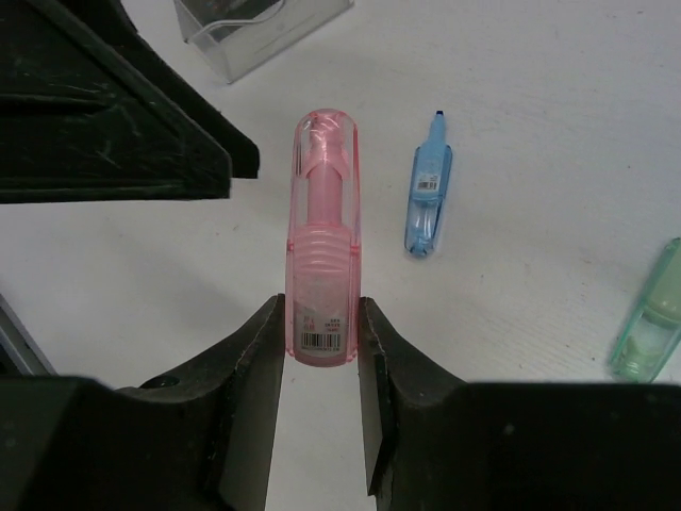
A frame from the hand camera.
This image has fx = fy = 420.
whats closer to the camera the spot at pixel (438, 207) or the spot at pixel (52, 102)
(A) the spot at pixel (52, 102) (B) the spot at pixel (438, 207)
=> (A) the spot at pixel (52, 102)
How far is the spot at pixel (640, 23) from where the picture was taken?
(A) 3.1 in (B) 4.8 in (C) 7.4 in (D) 11.3 in
=> (D) 11.3 in
what's the real distance the spot at pixel (547, 135) to the spot at pixel (52, 102)
(A) 46.2 in (B) 22.7 in (C) 11.2 in
=> (C) 11.2 in
Depth reading at the spot at pixel (455, 226)?
(A) 11.2 in (B) 23.1 in (C) 47.4 in (D) 97.4 in
=> (A) 11.2 in
